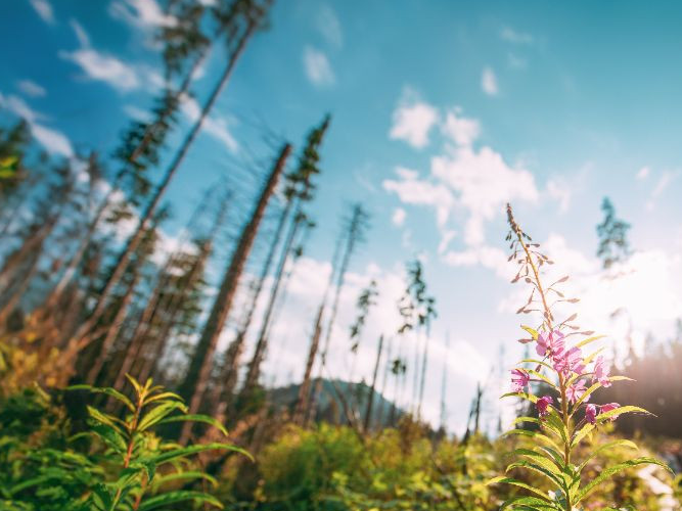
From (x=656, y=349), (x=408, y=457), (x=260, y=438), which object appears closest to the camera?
(x=408, y=457)

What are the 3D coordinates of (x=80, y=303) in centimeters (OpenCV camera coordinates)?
(-1336, 289, 3492)

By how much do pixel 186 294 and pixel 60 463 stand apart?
28970 mm

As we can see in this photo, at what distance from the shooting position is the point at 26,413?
3.58m

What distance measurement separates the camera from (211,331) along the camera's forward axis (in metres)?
6.86

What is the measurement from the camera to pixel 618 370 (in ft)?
4.36

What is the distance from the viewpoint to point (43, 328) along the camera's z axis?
5.42m

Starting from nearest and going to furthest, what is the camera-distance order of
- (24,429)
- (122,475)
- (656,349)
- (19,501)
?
(122,475), (19,501), (24,429), (656,349)

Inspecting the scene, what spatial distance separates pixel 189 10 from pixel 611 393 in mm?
18318

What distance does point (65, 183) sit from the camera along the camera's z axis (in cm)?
3225

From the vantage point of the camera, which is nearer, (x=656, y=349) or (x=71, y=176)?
(x=71, y=176)

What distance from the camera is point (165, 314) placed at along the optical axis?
29520 mm

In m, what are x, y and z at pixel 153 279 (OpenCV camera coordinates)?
(-6.65, 1.07, 23.92)

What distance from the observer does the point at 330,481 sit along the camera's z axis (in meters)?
5.46

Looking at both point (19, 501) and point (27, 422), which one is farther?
point (27, 422)

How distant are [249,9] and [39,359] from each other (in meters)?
14.5

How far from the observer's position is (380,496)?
4539 millimetres

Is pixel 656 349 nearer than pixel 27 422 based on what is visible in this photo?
No

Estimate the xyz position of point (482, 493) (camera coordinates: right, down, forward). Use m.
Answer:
(0.85, 1.37, 2.63)

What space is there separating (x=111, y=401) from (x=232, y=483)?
1.68m

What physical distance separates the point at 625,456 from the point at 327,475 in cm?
370

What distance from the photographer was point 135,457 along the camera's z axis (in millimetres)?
1591

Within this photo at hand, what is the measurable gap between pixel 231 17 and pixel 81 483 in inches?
668
